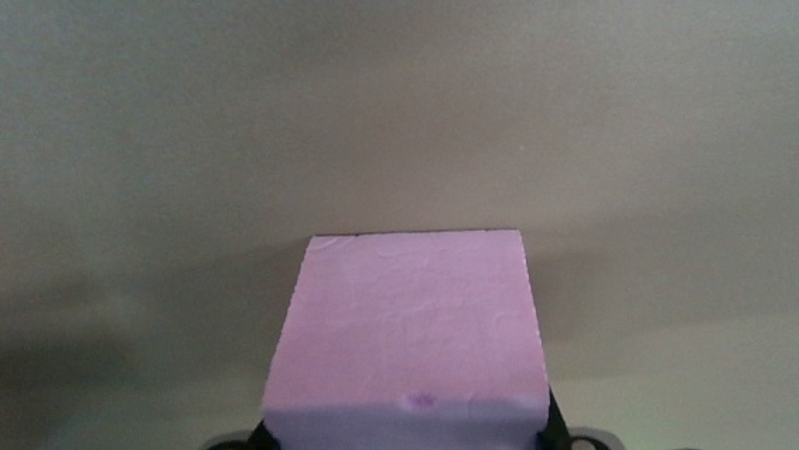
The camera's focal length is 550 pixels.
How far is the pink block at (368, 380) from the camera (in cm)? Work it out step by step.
Physical size ≈ 6.1 cm
Edges: (267, 380), (546, 380)
Size in pixels = 546 - 267 = 279 px
Depth = focal length * physical size / size in pixels = 550 * 6.1 / 279 = 12.0 cm
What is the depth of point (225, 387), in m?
0.195
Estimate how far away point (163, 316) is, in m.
0.176
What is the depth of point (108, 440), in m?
0.210
